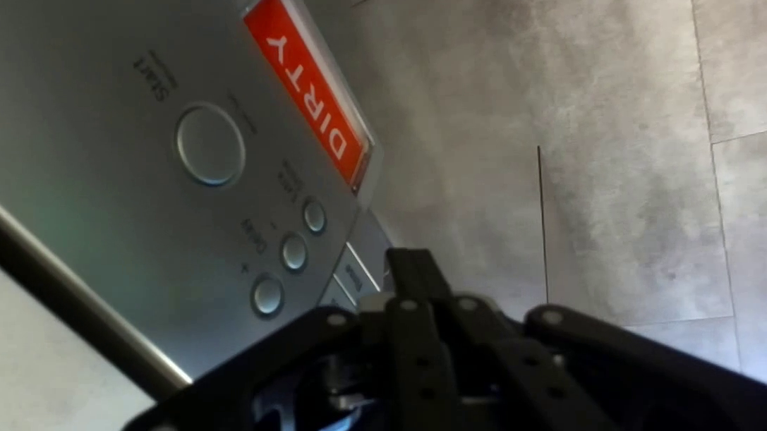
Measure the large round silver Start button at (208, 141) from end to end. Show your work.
Real size ~ 2.2 cm
Opposite edges: (196, 104), (223, 184)
Size in pixels = sqrt((223 - 196)**2 + (184 - 104)**2) = 84 px
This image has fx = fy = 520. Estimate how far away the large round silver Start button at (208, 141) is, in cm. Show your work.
Distance = focal length * real size / size in pixels = 520 * 2.2 / 84 = 13.6 cm
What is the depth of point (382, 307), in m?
0.137
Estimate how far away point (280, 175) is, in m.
0.154
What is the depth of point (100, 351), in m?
0.110
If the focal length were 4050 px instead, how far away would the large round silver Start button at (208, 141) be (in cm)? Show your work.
Distance = focal length * real size / size in pixels = 4050 * 2.2 / 84 = 106.1 cm
